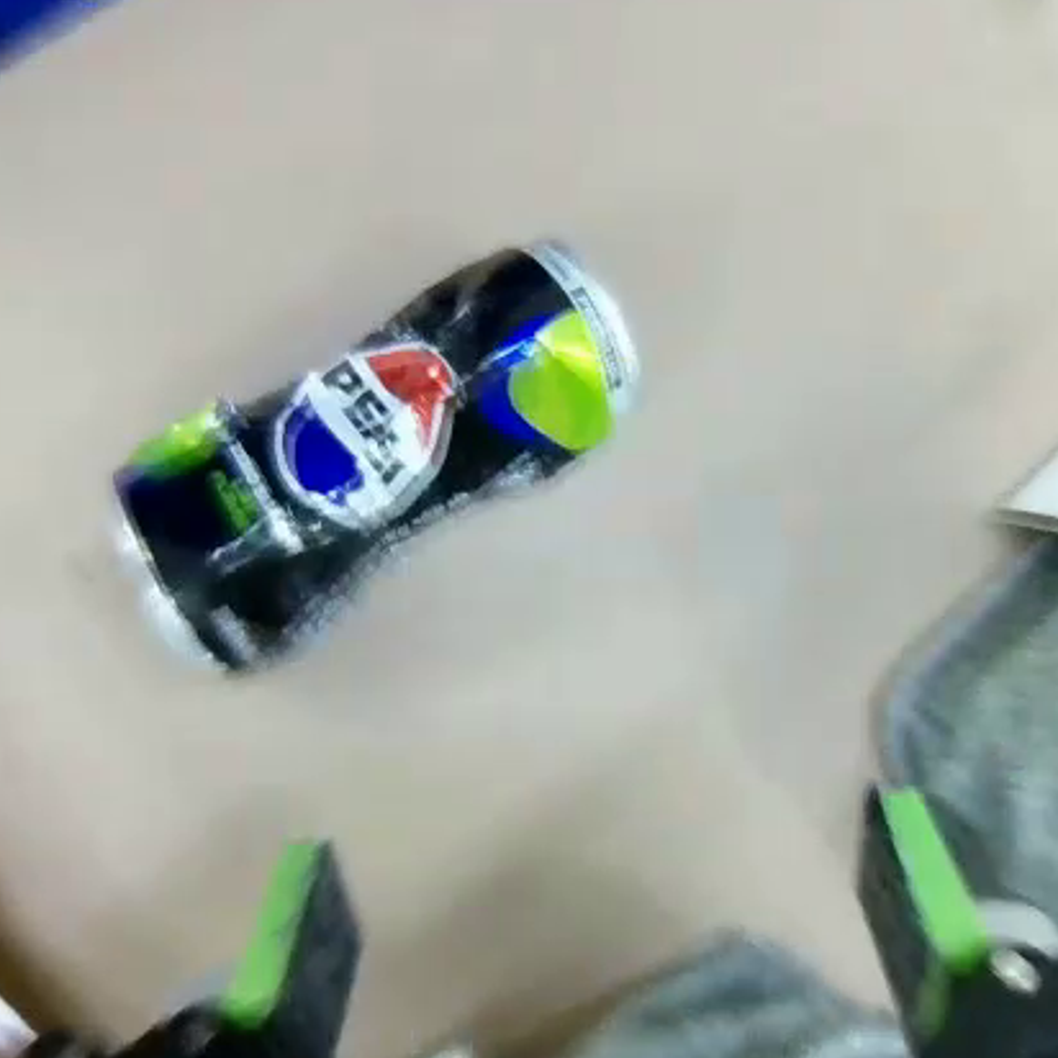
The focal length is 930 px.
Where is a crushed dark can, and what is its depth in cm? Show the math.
Position in the image: (263, 507)
Edge pixels: (142, 587), (622, 325)
Apparent span = √((622 − 142)² + (587 − 325)²) = 547 px
True span ≈ 13.0 cm
Depth = focal length × true span ÷ apparent span = 930 × 13.0 ÷ 547 = 22.1 cm
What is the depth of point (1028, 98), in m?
0.328
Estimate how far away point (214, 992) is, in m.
0.240
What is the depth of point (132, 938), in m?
0.236
